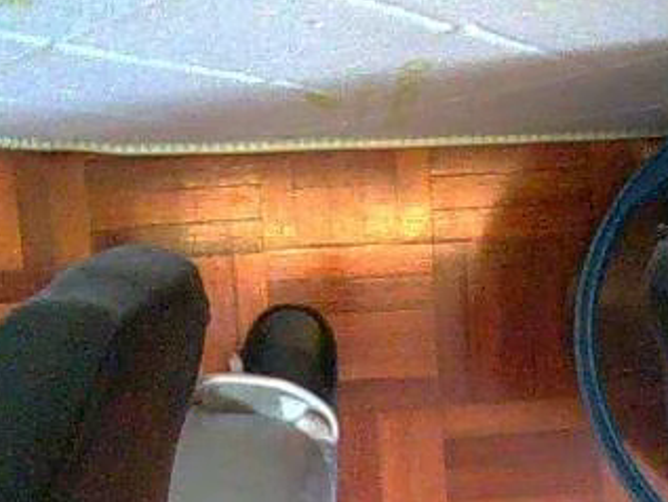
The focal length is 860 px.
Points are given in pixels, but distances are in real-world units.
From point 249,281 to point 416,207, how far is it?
138 millimetres

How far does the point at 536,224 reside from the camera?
64.7 cm

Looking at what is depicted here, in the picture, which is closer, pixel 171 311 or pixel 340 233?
pixel 171 311

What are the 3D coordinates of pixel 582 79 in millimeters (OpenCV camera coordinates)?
(142, -98, 484)

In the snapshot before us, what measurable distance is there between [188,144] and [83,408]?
1.883ft

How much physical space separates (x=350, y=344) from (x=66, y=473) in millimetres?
592

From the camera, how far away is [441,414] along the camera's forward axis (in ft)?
2.15

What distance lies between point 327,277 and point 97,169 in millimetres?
185

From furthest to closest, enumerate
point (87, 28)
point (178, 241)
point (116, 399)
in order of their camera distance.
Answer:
point (178, 241) → point (87, 28) → point (116, 399)

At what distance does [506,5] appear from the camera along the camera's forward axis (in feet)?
1.17

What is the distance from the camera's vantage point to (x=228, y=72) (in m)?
0.44

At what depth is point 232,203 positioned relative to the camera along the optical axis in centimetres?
64.8

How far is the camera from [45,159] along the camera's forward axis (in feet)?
2.12

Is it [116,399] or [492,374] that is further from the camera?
[492,374]

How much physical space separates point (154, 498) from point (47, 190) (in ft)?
1.97

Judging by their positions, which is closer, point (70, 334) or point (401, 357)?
point (70, 334)

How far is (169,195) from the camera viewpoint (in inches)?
25.48

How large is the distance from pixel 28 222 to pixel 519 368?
38.4 cm

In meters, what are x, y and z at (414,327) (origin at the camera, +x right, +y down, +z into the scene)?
(0.061, 0.060, 0.651)

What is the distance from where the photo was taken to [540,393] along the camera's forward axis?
65.1 centimetres

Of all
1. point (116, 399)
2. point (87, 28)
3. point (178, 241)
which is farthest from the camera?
point (178, 241)

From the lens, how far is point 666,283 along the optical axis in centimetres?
9.6

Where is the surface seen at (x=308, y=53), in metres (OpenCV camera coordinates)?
(-0.012, -0.092, 0.413)
